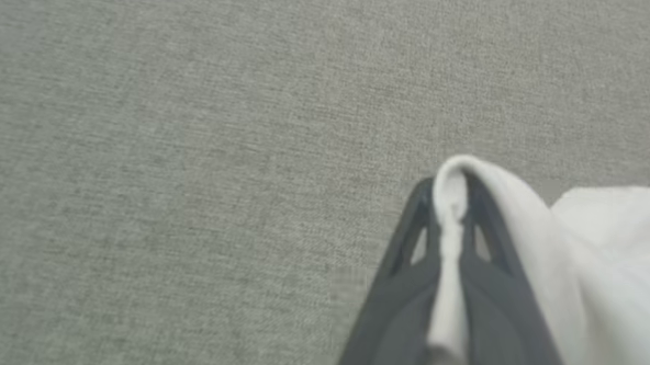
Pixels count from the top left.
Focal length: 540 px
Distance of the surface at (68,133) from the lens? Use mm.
Approximately 206 mm
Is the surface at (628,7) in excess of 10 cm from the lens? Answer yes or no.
Yes
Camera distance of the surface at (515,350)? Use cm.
Approximately 6.5 cm
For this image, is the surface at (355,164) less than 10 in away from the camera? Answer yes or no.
Yes
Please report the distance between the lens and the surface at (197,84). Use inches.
Approximately 8.6 in
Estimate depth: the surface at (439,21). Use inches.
Approximately 9.9 in
